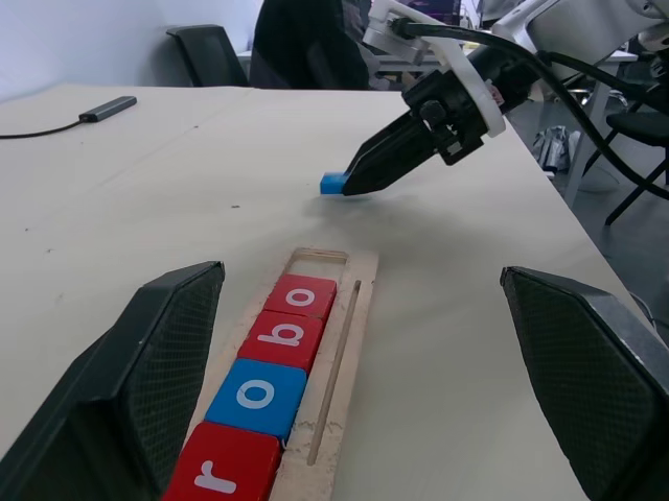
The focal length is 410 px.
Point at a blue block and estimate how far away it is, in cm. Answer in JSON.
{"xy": [258, 397], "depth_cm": 16.3}
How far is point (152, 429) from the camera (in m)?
0.064
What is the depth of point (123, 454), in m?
0.060
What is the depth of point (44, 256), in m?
0.279
